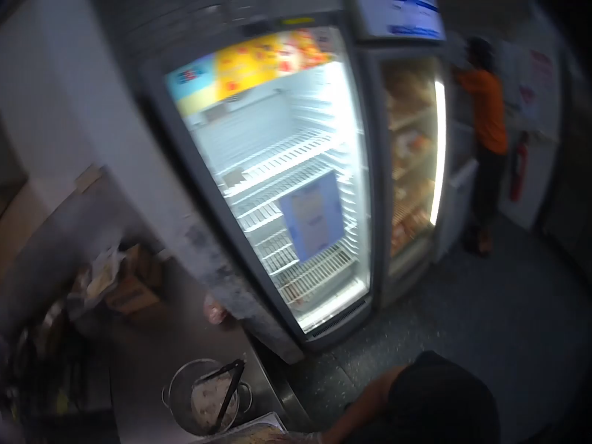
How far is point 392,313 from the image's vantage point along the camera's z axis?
4.641ft

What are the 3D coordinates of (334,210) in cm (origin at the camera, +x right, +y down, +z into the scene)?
(13.1, -4.0, 76.0)

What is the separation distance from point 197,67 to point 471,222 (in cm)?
180.8

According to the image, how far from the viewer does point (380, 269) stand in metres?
1.200

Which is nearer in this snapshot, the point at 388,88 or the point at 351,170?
the point at 388,88

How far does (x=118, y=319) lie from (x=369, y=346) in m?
1.617

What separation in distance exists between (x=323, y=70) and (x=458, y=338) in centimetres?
181.8

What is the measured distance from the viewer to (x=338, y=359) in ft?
4.237

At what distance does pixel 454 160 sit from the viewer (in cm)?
102.9

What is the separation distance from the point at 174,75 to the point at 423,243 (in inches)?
63.49

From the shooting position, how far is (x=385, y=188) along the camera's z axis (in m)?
0.814

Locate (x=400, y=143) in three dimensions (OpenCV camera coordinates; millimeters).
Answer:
(400, -291, 761)

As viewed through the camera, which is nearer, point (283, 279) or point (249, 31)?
point (249, 31)

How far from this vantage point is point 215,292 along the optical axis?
0.701 meters

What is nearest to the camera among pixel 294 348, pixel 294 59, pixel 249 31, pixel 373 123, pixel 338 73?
pixel 249 31

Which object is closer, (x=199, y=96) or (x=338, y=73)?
(x=199, y=96)

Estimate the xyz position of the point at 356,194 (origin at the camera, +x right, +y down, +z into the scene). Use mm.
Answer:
(250, -112, 913)

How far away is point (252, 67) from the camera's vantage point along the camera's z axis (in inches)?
16.87

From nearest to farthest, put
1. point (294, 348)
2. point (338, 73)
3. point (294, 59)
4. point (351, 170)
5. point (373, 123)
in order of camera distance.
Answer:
point (294, 59) → point (338, 73) → point (373, 123) → point (351, 170) → point (294, 348)

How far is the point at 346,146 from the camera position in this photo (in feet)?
2.458

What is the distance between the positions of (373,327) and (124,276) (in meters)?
1.539

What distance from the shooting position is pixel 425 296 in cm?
143.2

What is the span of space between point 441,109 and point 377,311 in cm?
130.2
